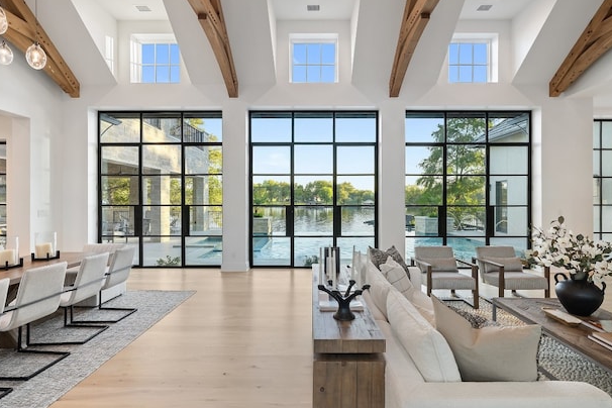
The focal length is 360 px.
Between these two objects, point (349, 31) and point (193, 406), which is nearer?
point (193, 406)

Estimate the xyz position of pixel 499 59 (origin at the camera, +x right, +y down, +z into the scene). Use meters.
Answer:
(3.89, -2.91, 7.26)

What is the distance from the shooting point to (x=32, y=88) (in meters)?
6.69

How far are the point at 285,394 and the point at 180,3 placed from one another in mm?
5955

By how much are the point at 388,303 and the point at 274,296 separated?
342 centimetres

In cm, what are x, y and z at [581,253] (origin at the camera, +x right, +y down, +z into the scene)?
(247, 45, 323)

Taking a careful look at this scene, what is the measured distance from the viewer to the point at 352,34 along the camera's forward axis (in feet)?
22.4

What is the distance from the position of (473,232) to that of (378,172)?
238cm

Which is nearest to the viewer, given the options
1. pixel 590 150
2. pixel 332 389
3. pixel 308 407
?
pixel 332 389

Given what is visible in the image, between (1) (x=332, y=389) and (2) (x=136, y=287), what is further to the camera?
(2) (x=136, y=287)

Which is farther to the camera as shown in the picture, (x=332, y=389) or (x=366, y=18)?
(x=366, y=18)

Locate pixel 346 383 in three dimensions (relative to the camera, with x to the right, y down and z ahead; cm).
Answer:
(21, 93, 187)

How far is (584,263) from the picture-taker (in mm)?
3208

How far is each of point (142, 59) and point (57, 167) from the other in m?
2.82

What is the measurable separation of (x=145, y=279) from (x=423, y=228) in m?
5.56

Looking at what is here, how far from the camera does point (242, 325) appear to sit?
4.19 metres

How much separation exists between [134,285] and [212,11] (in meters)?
4.59

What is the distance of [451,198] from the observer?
7610 millimetres

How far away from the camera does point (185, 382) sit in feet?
9.55

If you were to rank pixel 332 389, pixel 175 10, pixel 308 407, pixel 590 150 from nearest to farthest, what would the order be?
pixel 332 389, pixel 308 407, pixel 175 10, pixel 590 150

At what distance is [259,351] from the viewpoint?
3.47 metres

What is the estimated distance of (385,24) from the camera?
6.17 m

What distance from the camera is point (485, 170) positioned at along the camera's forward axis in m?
7.62
